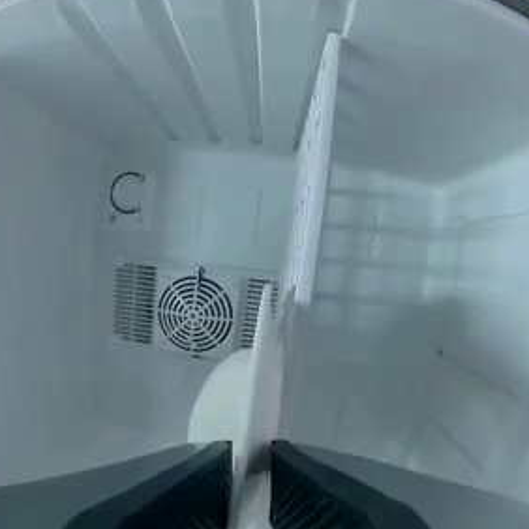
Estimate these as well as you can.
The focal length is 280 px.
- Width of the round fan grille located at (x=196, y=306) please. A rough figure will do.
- Looks like 8 cm.
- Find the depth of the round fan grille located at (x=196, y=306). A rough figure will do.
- Close to 29 cm.
